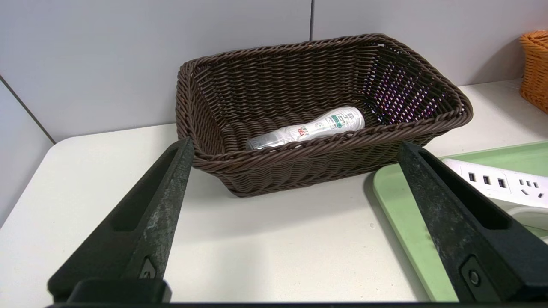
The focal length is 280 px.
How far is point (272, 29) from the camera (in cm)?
36.2
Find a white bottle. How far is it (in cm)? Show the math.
Location: (308, 128)
Endpoints: (248, 139), (362, 116)
Apparent size = √((362 - 248)² + (139 - 116)²) = 116 px
Real size ≈ 14.7 cm
Depth = focal length · real size / apparent size = 280 · 14.7 / 116 = 35.5 cm
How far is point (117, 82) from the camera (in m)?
0.375
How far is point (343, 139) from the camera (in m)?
0.254
